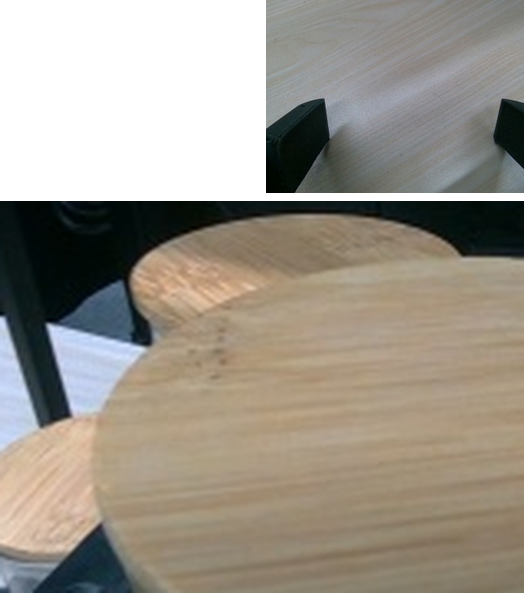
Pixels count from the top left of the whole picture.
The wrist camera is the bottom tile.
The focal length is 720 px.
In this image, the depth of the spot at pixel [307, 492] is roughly 0.06 m.
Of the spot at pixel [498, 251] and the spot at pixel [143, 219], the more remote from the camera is the spot at pixel [498, 251].
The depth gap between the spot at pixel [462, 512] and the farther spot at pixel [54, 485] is 0.15 m.
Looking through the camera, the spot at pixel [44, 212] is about 1.60 m away.
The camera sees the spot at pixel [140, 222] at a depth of 1.57 m.
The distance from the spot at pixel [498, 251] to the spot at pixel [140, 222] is 1.19 m.
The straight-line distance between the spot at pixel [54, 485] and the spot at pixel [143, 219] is 1.42 m.
